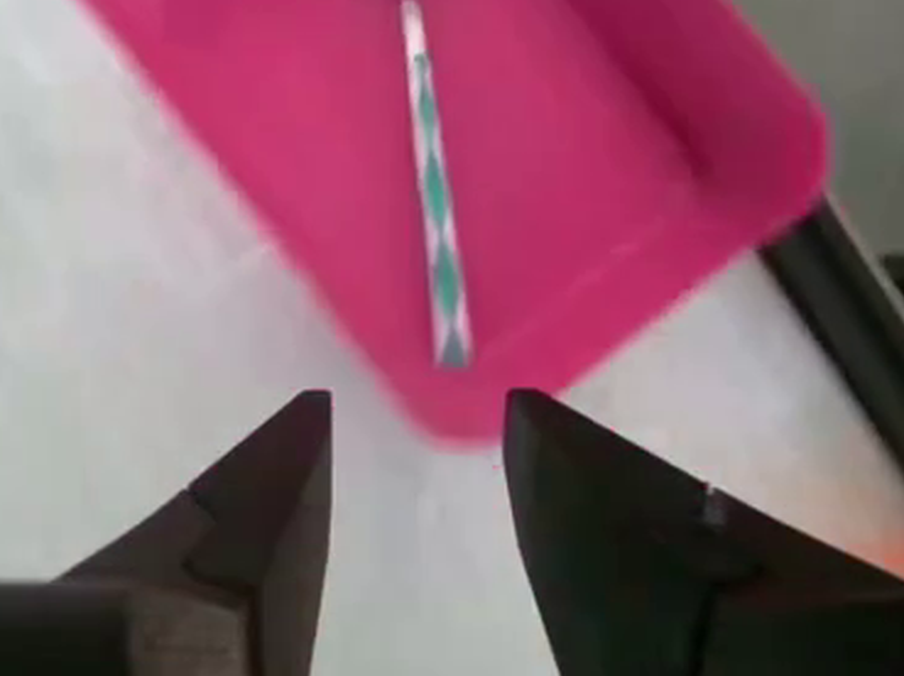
Do you know how far the fingertips are from the striped handle at (447, 280) in cm? Tell me briefly.
Close to 14.5cm.
